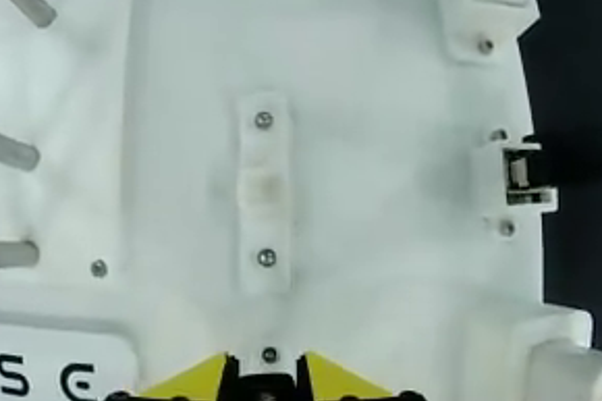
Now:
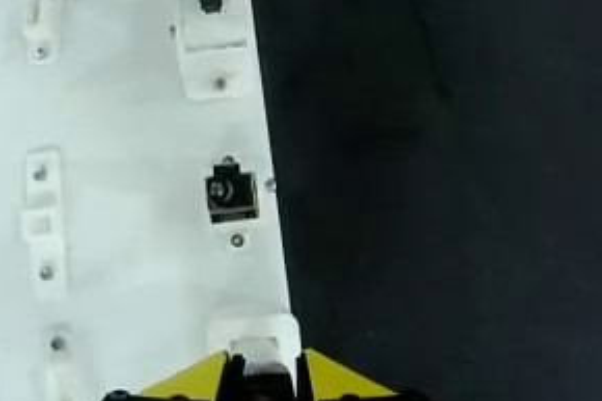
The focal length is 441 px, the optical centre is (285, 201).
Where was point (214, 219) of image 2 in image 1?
[509, 199]
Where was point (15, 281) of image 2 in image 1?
[208, 266]
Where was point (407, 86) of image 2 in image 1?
out of view
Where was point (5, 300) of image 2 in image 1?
[186, 289]
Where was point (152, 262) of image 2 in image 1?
[408, 249]
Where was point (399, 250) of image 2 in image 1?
out of view
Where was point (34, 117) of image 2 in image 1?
[246, 49]
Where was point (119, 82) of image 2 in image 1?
[366, 23]
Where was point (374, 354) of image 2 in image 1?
hidden
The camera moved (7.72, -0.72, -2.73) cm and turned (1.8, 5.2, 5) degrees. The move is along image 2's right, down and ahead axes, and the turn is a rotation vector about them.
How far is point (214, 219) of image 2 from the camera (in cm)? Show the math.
Match in image 1: (509, 199)
Lens distortion: too large to triangulate
Depth by eye ≈ 15.1 cm
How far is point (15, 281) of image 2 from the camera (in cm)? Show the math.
Match in image 1: (208, 266)
Lens distortion: too large to triangulate
Depth by eye ≈ 15.4 cm
